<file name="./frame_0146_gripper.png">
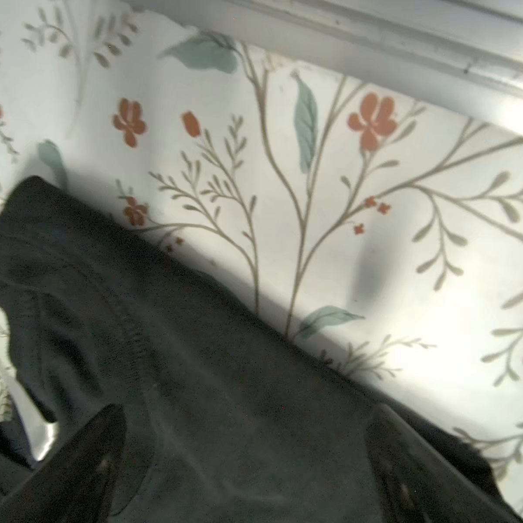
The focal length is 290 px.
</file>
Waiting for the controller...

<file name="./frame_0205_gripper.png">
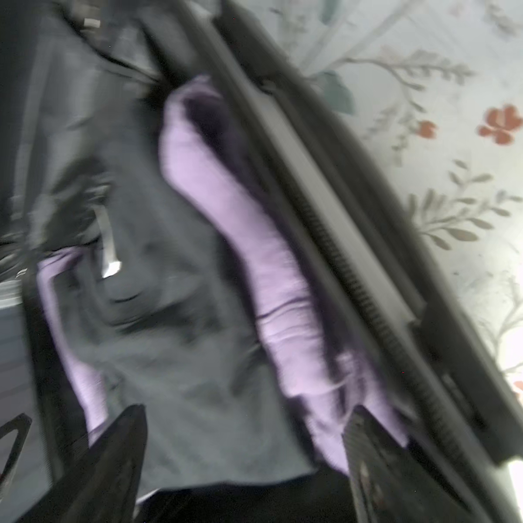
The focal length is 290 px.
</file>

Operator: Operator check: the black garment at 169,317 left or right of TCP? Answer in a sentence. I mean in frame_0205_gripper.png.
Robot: The lateral correction needed for the black garment at 169,317 is to the left.
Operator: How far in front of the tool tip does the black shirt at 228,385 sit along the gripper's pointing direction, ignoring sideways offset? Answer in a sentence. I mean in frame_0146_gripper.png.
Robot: Measured along the approach axis, the fingertips are short of the black shirt at 228,385 by 26 mm.
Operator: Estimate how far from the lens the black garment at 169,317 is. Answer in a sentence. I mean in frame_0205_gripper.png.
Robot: Along the camera's viewing axis, the black garment at 169,317 is 194 mm out.
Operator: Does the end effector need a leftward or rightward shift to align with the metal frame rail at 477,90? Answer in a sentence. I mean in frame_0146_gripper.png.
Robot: Relative to my fingers, the metal frame rail at 477,90 is on my right.
